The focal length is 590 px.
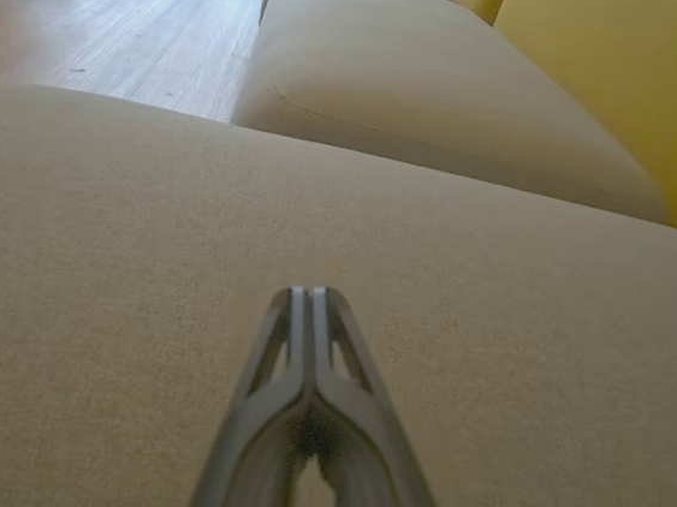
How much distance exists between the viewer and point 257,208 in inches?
14.31

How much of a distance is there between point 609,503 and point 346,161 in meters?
0.307

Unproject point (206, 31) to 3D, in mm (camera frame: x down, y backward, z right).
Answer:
(-758, -1979, -451)

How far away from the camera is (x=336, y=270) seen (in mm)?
328

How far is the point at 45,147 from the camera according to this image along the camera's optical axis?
1.202 feet

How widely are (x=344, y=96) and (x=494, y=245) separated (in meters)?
0.368

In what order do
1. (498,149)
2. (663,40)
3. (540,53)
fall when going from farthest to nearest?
(540,53) → (663,40) → (498,149)

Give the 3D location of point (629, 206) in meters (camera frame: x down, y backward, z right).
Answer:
(-0.062, -0.777, 0.376)

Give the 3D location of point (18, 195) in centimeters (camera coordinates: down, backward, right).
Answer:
(-3.2, -31.4, -17.6)

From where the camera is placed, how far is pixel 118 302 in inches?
10.35

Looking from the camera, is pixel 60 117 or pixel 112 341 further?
pixel 60 117

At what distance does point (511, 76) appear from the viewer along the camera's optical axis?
100.6 centimetres

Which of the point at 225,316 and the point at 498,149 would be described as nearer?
the point at 225,316

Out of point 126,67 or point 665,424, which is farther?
point 126,67

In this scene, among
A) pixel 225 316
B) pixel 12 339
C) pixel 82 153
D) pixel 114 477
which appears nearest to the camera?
pixel 114 477

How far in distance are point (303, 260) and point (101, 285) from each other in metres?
0.109

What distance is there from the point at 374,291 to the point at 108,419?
6.15 inches

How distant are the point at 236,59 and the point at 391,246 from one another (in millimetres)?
1606

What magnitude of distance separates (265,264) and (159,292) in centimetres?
6.1

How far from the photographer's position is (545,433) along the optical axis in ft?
0.892

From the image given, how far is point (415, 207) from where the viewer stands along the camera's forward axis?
16.75 inches

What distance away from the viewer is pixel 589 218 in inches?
20.10

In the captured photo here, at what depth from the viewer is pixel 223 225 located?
1.103 feet
